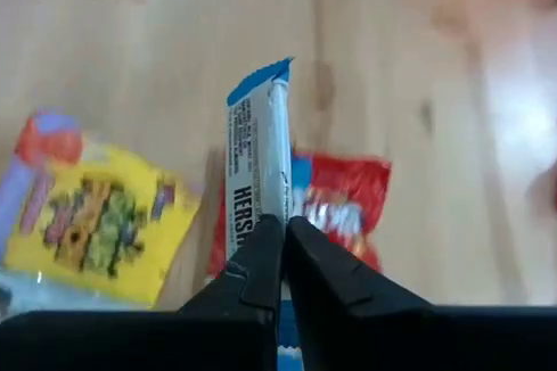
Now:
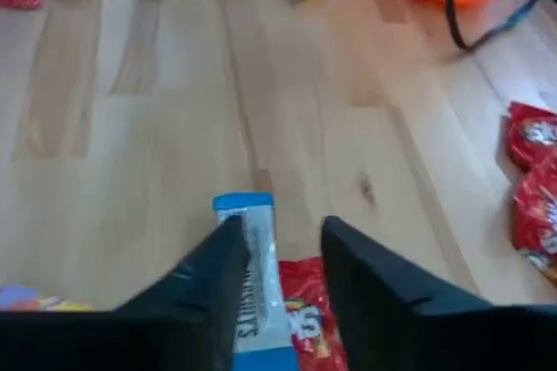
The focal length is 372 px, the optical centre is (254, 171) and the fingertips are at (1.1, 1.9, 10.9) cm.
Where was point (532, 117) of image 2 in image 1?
out of view
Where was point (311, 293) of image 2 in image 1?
[358, 191]
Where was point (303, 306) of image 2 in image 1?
[347, 202]
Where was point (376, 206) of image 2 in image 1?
[432, 132]
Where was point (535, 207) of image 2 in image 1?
out of view
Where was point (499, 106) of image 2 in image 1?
out of view
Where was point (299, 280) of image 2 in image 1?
[346, 177]
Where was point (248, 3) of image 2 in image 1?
out of view
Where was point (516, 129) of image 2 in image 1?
out of view
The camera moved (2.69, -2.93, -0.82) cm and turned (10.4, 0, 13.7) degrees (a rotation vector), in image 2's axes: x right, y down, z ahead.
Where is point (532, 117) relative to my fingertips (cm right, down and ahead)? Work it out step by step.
In image 1: out of view, so can't triangulate
Depth ≈ 27.2 cm
Right of the camera ≈ 20.6 cm
Down from the camera ≈ -4.0 cm
Offset = (right, down, depth) − fingertips = (20.6, -4.0, 27.2) − (1.1, 1.9, 10.9) = (19.5, -5.9, 16.3) cm
Is that point where the fingertips would close? no
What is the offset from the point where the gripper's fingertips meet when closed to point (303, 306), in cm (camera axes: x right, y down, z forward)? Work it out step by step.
In image 1: (347, 202)
Lens distortion: small
Corrected for the turn = (347, 202) rotated by (-10.4, 0, -13.7) degrees = (362, 247)
Parallax in x = 362 − 303 = 59 px
Pixels from centre = 362 − 254 = 108 px
Depth = (focal length × move right − pixels from centre × move ahead) / parallax = (372 × 2.69 − 108 × (-0.82)) / 59 = (1000.68 − (-88.56)) / 59 = 1089.24 / 59 = 18.5 cm
Right of the camera = (x − centre x) × depth / focal length = (303 − 254) × 18.5 / 372 = 2.4 cm
Down from the camera = (y − centre y) × depth / focal length = (306 − 171) × 18.5 / 372 = 6.7 cm
Offset = (right, down, depth) − fingertips = (2.4, 6.7, 18.5) − (1.1, 1.9, 10.9) = (1.3, 4.8, 7.6) cm
Is that point where the fingertips would close? no
